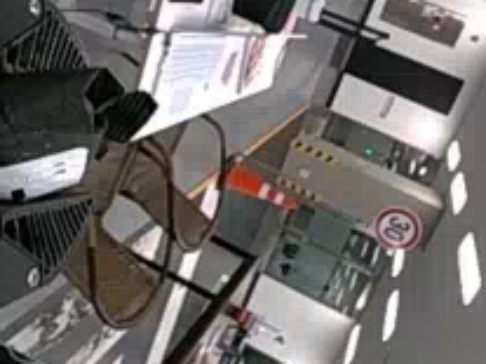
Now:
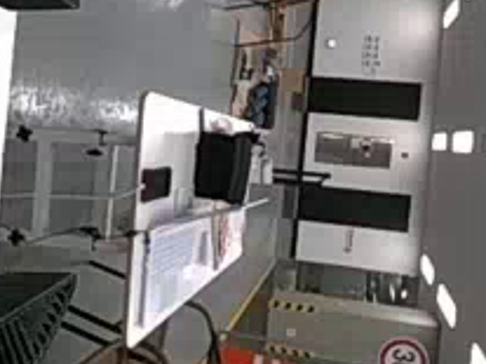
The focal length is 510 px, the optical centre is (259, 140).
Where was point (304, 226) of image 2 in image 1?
[347, 80]
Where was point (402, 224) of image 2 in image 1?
[445, 106]
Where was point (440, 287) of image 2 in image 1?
[458, 175]
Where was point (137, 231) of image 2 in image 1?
[158, 30]
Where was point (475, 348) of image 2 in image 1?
[469, 237]
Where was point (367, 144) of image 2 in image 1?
[439, 16]
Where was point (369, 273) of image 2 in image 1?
[396, 143]
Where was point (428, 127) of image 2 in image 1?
out of view
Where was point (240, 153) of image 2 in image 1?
out of view
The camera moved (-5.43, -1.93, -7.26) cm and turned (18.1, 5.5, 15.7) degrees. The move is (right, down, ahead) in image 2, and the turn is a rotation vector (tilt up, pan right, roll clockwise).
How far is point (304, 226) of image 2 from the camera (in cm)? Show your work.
Match in image 1: (347, 80)
Lens distortion: small
Corrected for the turn = (347, 80) rotated by (-18.1, -5.5, -15.7) degrees = (301, 226)
Parallax in x = 301 − 304 = -3 px, too small to triangulate
Depth by eye ≈ 945.3 cm
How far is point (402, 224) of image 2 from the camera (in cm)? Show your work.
Match in image 1: (445, 106)
Lens distortion: small
Corrected for the turn = (445, 106) rotated by (-18.1, -5.5, -15.7) degrees = (400, 224)
Parallax in x = 400 − 402 = -2 px, too small to triangulate
Depth by eye ≈ 918.4 cm
